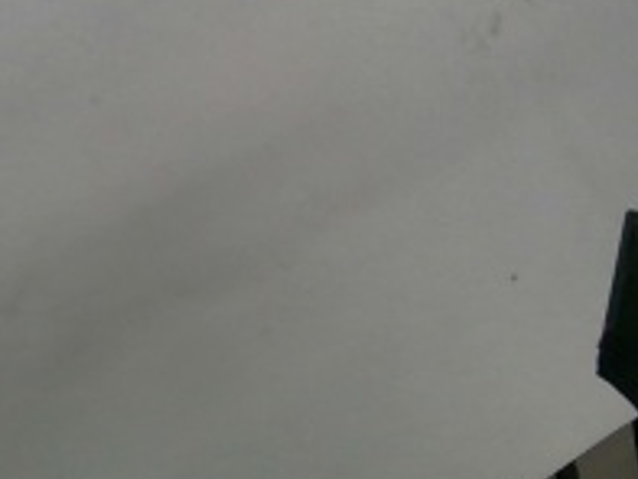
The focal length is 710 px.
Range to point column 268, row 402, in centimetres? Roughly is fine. 19 cm
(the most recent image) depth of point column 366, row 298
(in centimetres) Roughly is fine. 20 cm
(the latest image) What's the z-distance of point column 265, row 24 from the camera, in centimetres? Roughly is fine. 18 cm
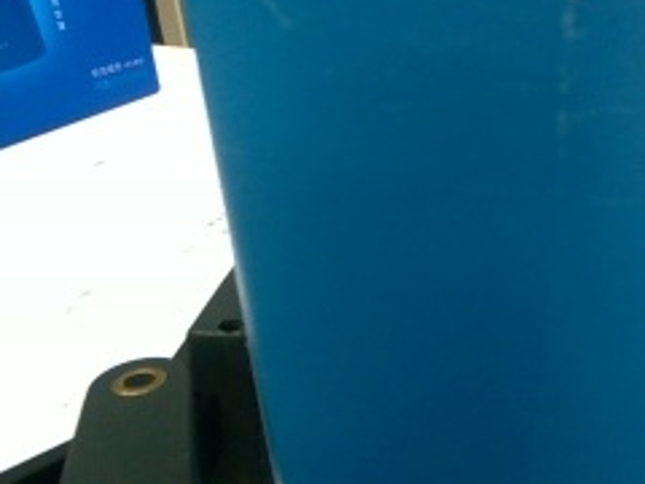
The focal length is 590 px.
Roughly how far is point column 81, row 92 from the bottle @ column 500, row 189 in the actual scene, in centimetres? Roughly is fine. 45 cm
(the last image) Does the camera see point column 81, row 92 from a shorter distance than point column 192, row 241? no
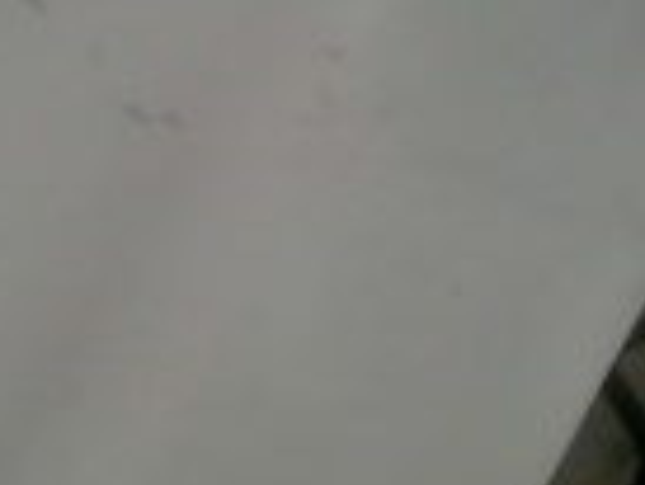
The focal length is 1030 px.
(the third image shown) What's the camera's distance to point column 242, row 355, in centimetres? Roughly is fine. 30 cm
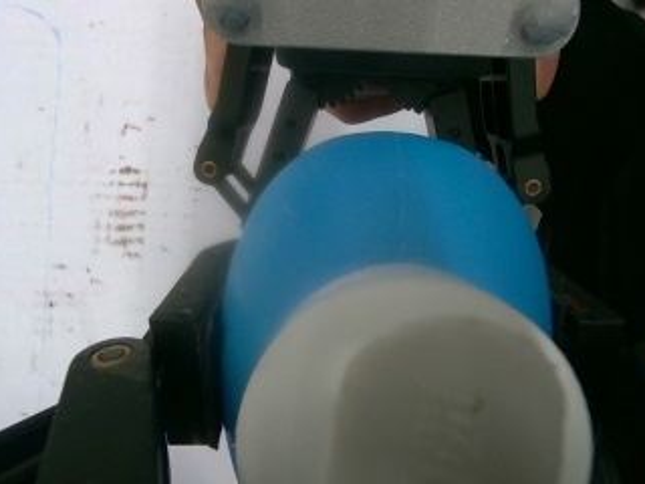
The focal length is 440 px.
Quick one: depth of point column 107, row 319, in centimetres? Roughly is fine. 35 cm
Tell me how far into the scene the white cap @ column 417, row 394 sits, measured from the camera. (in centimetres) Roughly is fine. 5 cm
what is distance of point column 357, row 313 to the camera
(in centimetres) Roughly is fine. 5 cm
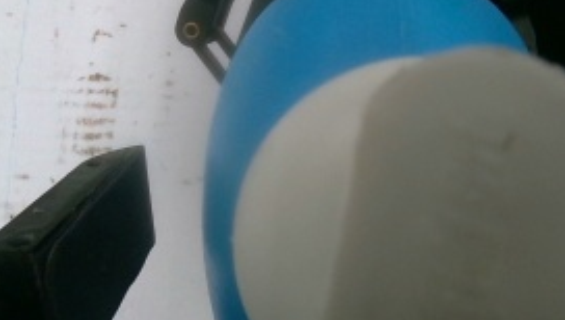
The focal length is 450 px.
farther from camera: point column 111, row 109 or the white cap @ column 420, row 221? point column 111, row 109
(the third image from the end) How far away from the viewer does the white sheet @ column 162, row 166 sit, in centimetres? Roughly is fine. 30 cm
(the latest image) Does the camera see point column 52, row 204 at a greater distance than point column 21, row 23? no
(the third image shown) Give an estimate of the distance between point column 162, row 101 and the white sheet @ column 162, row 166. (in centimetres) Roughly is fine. 2 cm
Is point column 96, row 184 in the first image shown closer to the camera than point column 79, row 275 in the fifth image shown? no
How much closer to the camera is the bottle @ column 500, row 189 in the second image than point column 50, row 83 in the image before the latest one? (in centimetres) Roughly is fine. 30 cm
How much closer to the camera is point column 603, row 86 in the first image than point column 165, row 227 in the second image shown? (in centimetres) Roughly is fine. 7 cm
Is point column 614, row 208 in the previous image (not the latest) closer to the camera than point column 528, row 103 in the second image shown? no
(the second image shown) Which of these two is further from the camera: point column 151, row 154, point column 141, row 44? point column 141, row 44
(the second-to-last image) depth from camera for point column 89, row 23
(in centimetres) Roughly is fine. 34 cm
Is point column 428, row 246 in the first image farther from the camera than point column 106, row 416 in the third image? no
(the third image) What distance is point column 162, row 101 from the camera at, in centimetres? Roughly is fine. 30 cm
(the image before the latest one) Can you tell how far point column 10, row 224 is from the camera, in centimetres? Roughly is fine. 35 cm
